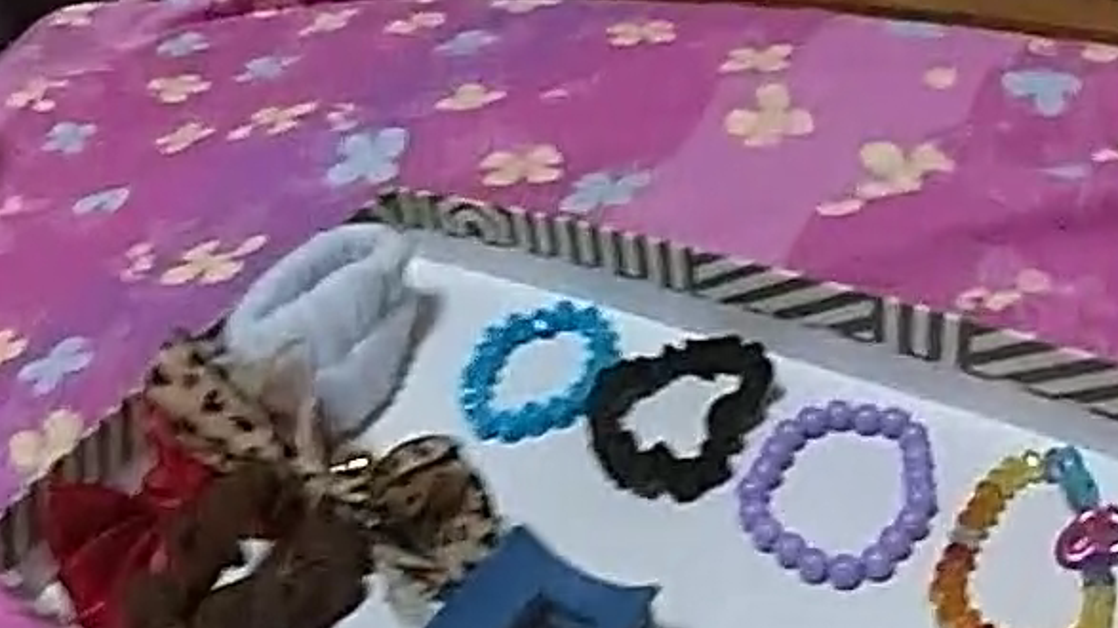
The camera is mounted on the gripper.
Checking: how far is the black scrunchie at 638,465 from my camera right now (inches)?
14.3 in
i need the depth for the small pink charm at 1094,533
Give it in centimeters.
32.1 cm
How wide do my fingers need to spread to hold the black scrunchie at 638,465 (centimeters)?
6.0 cm
